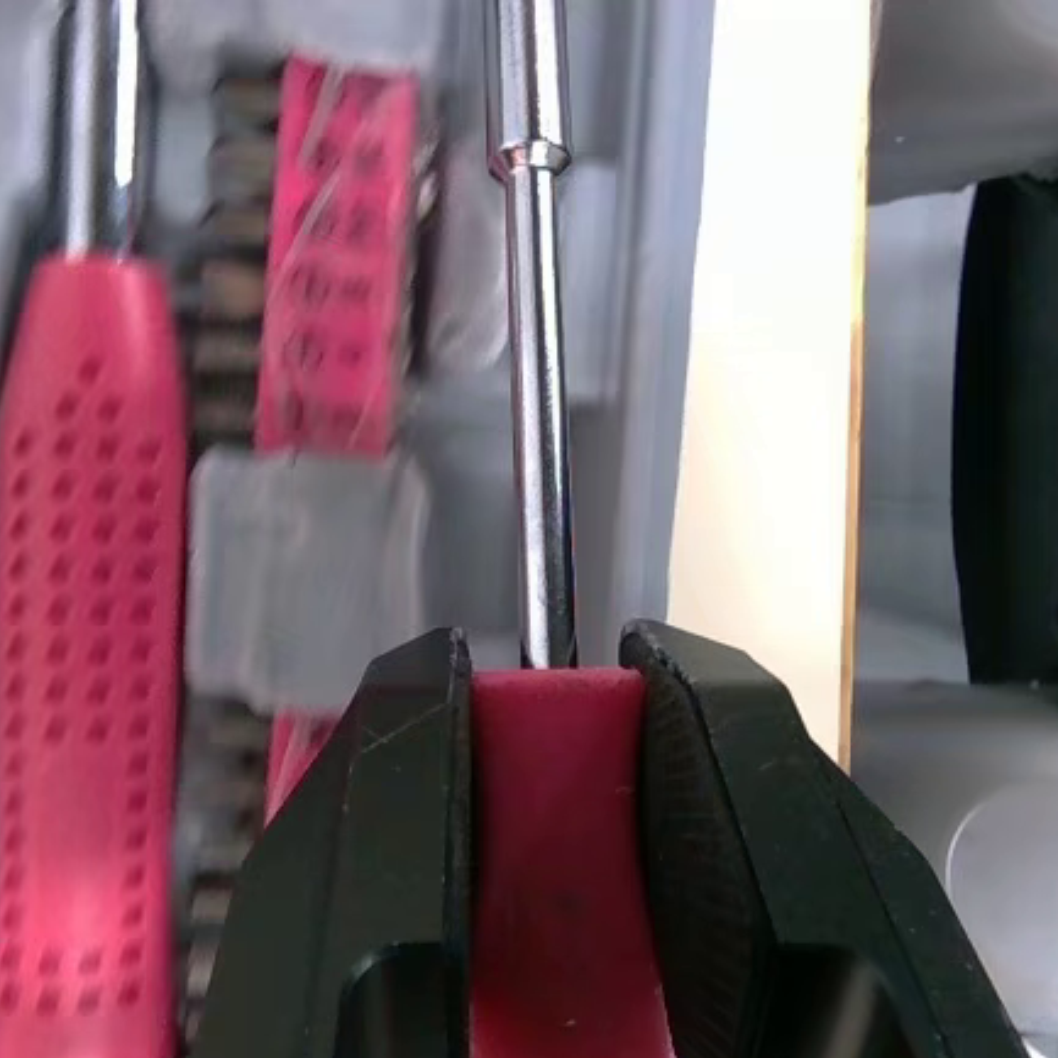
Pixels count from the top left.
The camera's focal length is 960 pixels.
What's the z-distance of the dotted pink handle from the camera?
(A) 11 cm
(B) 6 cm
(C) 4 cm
(A)
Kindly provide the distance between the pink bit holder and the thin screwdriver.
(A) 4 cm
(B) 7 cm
(A)
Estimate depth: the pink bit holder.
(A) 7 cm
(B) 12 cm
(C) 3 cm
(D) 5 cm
(B)
